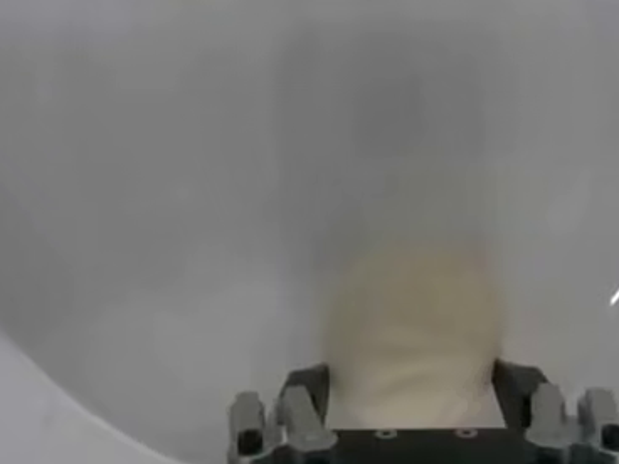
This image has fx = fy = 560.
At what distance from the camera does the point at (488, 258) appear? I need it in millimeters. 248 mm
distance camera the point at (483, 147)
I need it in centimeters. 24.3 cm
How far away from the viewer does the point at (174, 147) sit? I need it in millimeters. 223 mm
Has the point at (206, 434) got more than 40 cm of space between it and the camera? nope
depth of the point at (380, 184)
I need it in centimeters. 23.7 cm
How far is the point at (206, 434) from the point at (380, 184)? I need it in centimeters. 12.8 cm
